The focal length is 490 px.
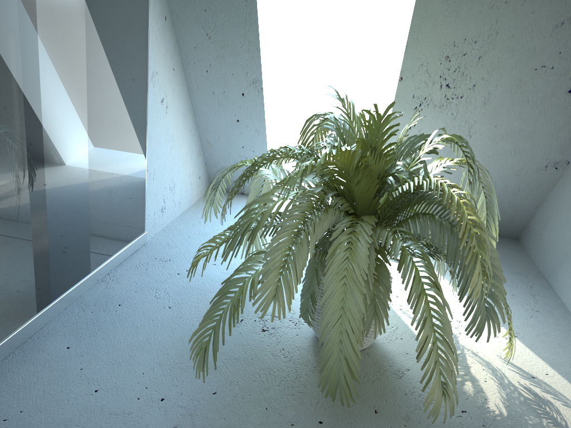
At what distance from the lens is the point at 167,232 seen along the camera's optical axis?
8.50ft

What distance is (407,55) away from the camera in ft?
7.22

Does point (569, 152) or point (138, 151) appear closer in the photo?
point (138, 151)

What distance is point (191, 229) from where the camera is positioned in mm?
2664

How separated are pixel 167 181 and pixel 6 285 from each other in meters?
1.19

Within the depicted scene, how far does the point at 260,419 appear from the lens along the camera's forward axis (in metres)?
1.40

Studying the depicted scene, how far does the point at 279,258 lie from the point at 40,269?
0.85 meters

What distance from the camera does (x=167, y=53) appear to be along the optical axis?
233 centimetres

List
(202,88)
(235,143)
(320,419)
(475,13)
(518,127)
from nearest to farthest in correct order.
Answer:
(320,419), (475,13), (518,127), (202,88), (235,143)

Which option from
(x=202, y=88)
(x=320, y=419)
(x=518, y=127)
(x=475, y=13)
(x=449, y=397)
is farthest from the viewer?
(x=202, y=88)

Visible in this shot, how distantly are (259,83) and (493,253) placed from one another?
1.56 m

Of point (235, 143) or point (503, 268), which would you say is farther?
point (235, 143)

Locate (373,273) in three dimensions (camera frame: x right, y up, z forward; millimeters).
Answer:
(267, -181, 1505)

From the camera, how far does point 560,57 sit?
6.74ft

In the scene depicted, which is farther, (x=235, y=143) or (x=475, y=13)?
(x=235, y=143)

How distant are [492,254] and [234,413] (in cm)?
85

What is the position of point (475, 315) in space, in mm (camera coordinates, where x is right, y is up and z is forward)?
(538, -287, 1397)

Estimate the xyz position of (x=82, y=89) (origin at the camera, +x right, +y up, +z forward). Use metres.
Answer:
(-0.70, 0.43, 1.70)

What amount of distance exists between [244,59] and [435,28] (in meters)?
0.90

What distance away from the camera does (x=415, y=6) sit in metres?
2.01

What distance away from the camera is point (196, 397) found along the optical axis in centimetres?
146

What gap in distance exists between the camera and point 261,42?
2.34 m

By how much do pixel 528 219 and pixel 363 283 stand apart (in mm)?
2055
